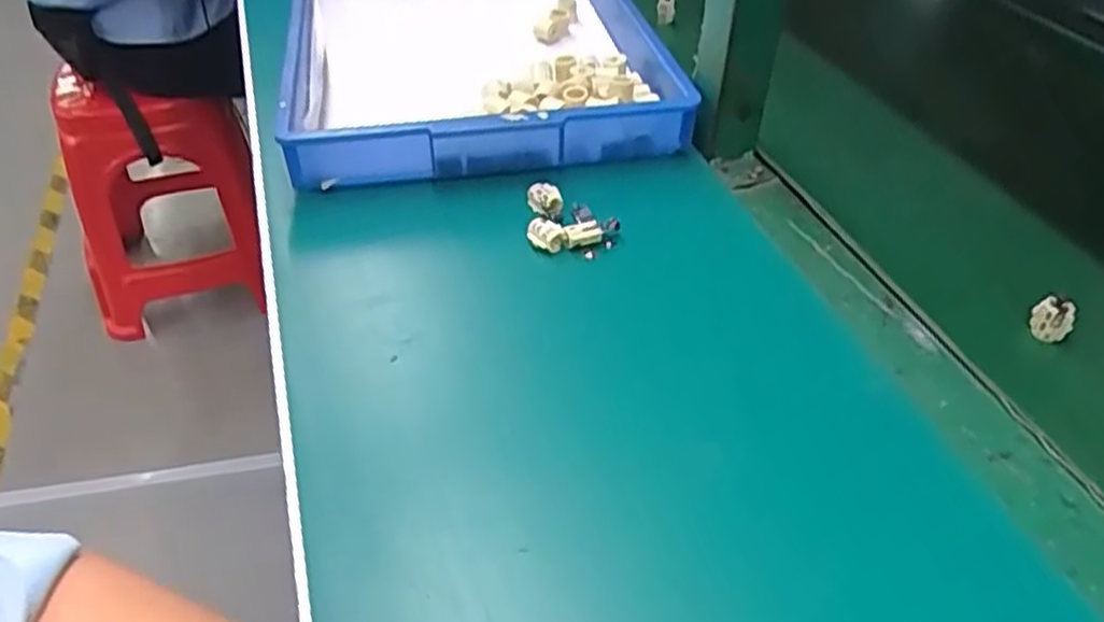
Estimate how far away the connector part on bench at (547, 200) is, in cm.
54.1
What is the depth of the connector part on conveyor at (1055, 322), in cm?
46.1
